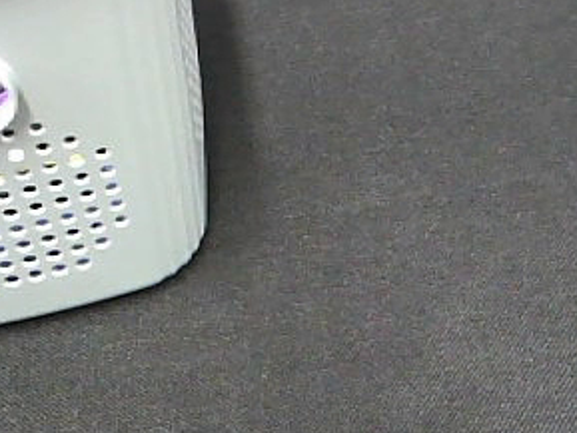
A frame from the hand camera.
camera to the point at [44, 250] distance pls
Give it in cm. Around 39.0 cm.
Is the point at [558, 24] nearer to the point the photo was taken from than the point at [266, 380]? Answer yes or no. No.
Could you estimate how far the point at [380, 32] is from the camera? Give it in cm. Around 54.5 cm.
Let me know the depth of the point at [260, 230]. Give it in cm. Around 45.5 cm.
How far back from the lens is the point at [198, 286]? Give it in cm. Around 43.5 cm.
